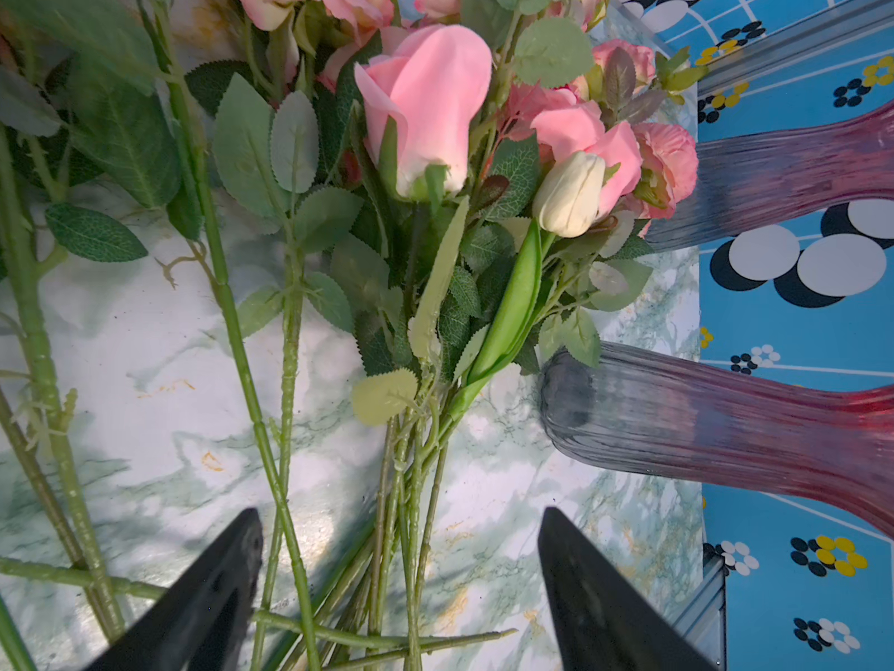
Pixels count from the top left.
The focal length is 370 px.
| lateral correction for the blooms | right |
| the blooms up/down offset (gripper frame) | 8.9 cm up |
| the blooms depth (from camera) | 15.3 cm |
